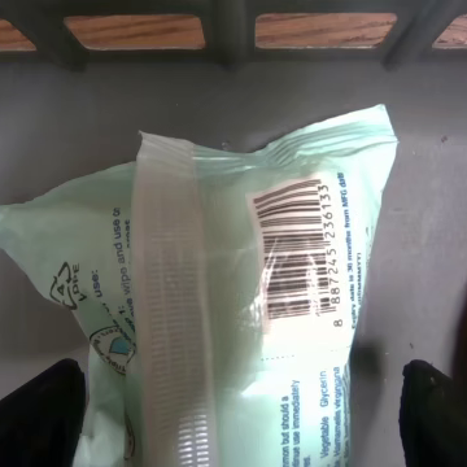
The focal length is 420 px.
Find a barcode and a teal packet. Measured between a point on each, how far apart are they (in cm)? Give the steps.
Barcode: at (288, 206), depth ≈ 6.8 cm
Teal packet: at (218, 328), depth ≈ 6.6 cm
Gap in the image plane ≈ 2.2 cm
Depth gap = 6.8 − 6.6 = 0.2 cm
Total distance = √(gap in the image plane² + depth gap²) = √(2.2² + 0.2²) = 2.2 cm
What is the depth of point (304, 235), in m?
0.068
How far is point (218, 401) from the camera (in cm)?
6.5
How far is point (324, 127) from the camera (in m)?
0.095
